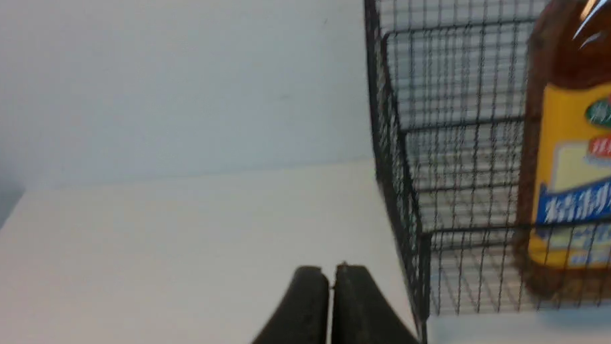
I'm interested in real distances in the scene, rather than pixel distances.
measured distance point (220, 300) to point (16, 214) - 27.4 cm
z offset point (370, 209) from point (220, 300) - 9.6 cm
depth reading for point (16, 214) - 63.9 cm
distance between point (290, 119) and point (341, 187) - 9.0 cm
distance between point (13, 276) and point (22, 239) - 5.7 cm
point (341, 187) distance from viewpoint - 63.8 cm
point (22, 239) camera distance - 60.1 cm
measured depth of point (13, 276) - 55.3 cm
